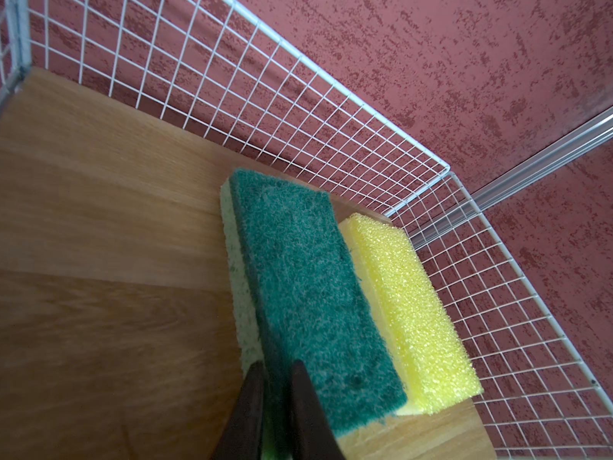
If you counted objects on each side of the photo's vertical midline, which side's count, left or right, would include the yellow sponge at (434, 368)?
1. right 2. left
1.
Which side of the yellow sponge at (434, 368), right or left in the camera view, faces away from the dark green foam sponge at (311, 307)?
1. left 2. right
2.
Turning the camera which way, left or right, would succeed in moving the light wooden board at (76, 352) toward the centre of the frame?
1. right 2. left
2.
